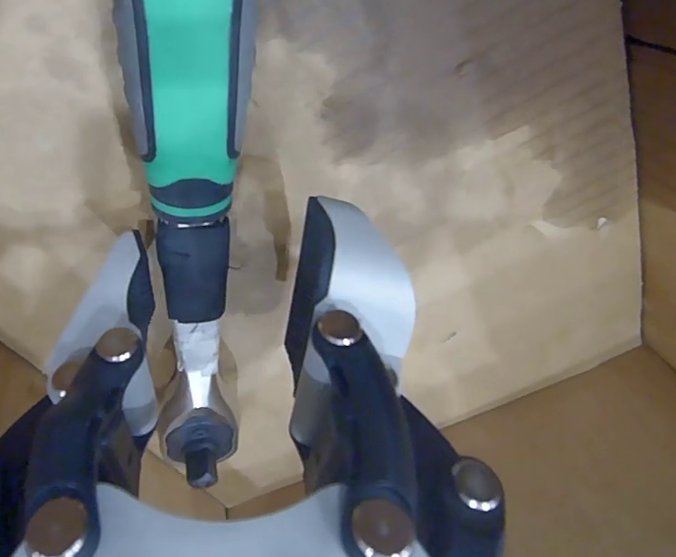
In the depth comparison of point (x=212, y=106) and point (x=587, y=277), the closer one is point (x=212, y=106).
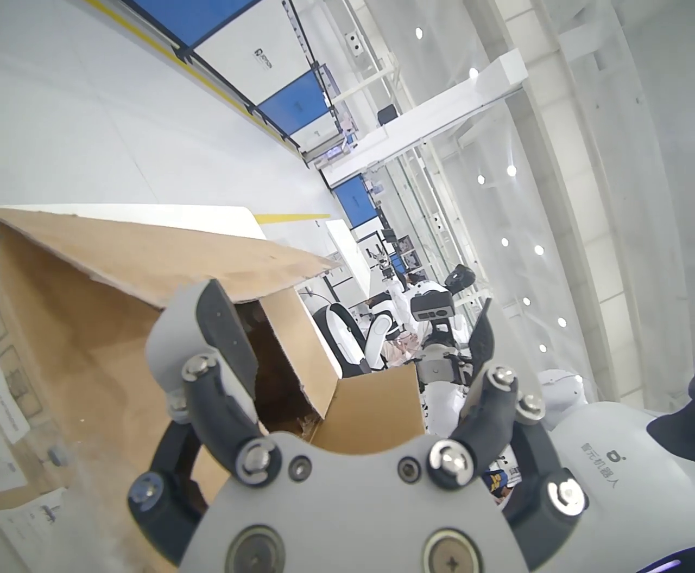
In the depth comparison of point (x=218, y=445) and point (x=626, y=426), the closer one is point (x=218, y=445).
